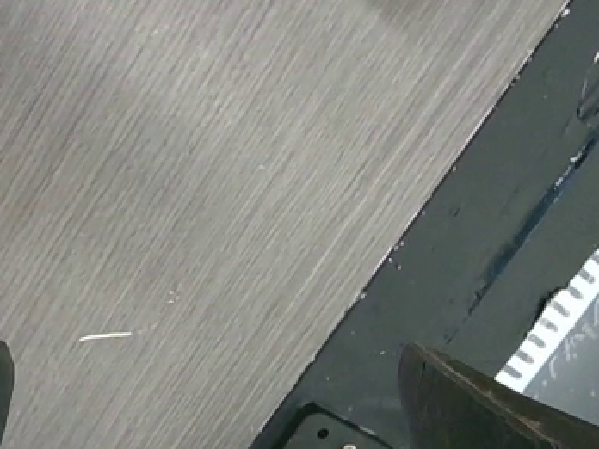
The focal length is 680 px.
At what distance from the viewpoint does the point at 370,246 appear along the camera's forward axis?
34.4cm

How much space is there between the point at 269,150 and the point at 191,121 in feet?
0.13

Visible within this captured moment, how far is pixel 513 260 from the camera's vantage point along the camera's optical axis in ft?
1.22

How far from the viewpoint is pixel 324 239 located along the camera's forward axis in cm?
33.4

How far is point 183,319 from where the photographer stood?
31.9 centimetres

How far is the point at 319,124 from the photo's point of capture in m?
0.32

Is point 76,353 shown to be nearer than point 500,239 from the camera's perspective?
Yes

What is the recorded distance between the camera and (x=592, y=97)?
1.197ft

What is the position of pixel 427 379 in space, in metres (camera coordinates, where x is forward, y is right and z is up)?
(0.133, 0.025, -0.030)

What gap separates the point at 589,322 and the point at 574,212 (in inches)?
2.78

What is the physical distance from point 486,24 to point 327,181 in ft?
0.34

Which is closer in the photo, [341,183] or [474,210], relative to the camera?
[341,183]

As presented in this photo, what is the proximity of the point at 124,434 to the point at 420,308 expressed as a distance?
166 mm

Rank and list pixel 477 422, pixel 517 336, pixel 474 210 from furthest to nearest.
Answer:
pixel 517 336, pixel 474 210, pixel 477 422

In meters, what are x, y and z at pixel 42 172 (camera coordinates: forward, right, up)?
(0.279, -0.109, 0.022)

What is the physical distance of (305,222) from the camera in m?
0.33

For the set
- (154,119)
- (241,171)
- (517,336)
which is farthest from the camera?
(517,336)

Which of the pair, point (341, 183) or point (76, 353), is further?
point (341, 183)

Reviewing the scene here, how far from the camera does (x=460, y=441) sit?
11.6 centimetres

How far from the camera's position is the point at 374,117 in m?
0.33

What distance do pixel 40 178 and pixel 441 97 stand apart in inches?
7.45

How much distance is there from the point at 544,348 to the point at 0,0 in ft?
1.09

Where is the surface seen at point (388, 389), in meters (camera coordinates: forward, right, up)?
(0.371, 0.048, -0.090)
